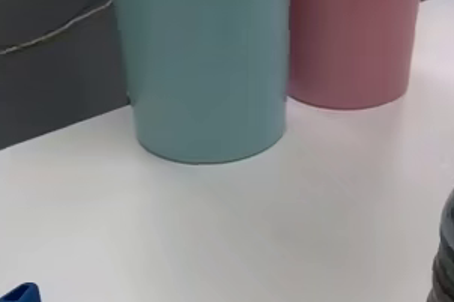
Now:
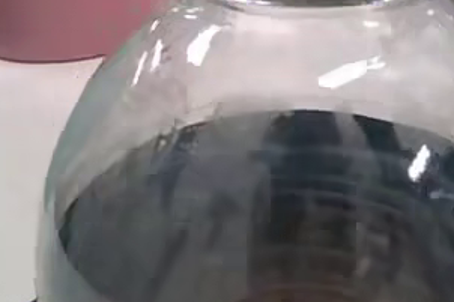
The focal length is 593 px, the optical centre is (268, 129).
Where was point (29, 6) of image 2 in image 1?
[326, 72]
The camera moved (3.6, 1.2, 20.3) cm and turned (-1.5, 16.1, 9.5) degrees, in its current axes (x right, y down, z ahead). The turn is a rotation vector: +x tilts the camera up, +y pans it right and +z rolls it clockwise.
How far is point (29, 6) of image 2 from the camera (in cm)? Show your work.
Same point in image 1: (326, 72)
Lens distortion: small
Without the rotation = (326, 72) rotated by (1.5, -16.1, -9.5) degrees = (147, 60)
Shift in x = 147 − 29 = 118 px
Pixels from centre = 147 − 268 = -121 px
Depth = (focal length × move right − pixels from centre × move ahead) / shift = (593 × 3.6 − (-121) × 20.3) / 118 = (2134.8 − (-2456.3)) / 118 = 4591.1 / 118 = 38.9 cm
